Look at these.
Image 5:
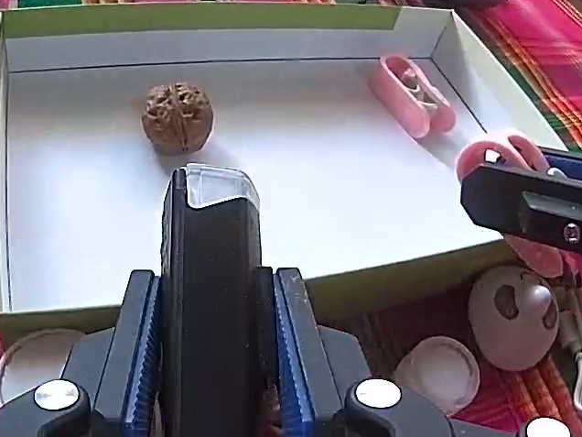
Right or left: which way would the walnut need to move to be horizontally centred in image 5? Right
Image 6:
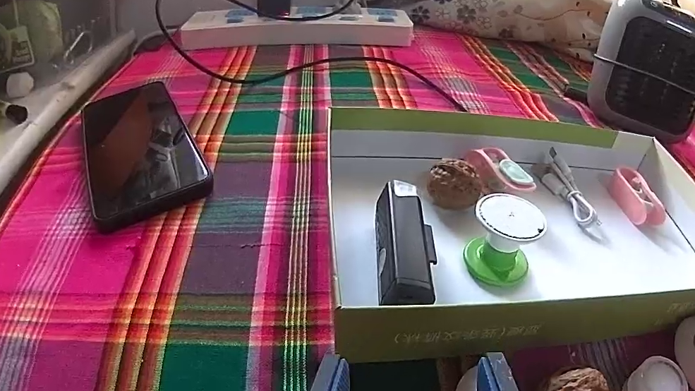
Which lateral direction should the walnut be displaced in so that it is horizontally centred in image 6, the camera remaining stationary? Left
